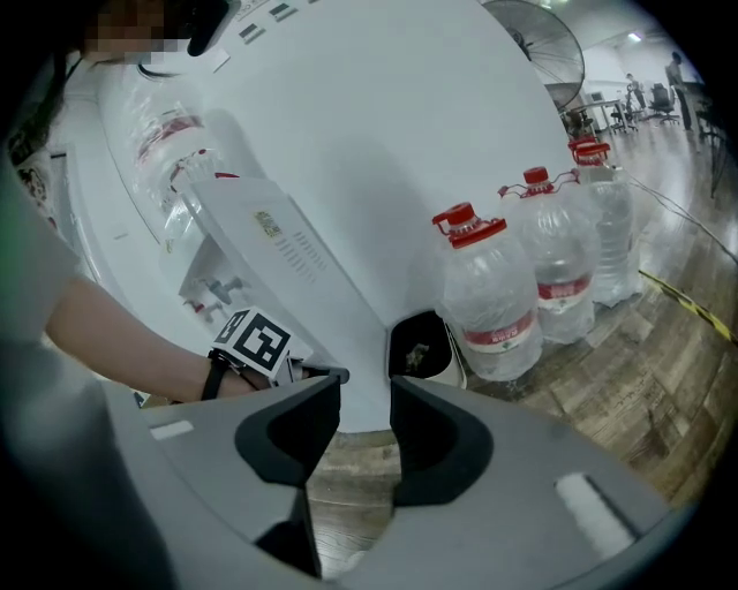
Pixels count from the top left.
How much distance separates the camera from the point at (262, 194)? In this image, the depth of the point at (262, 194) is roughly 0.344 meters.
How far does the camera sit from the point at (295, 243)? Measured from the camera, the point at (295, 243) is 0.392 meters away.
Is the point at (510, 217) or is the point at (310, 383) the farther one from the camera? Comparing how far the point at (510, 217) and the point at (310, 383) are from the camera, the farther is the point at (510, 217).
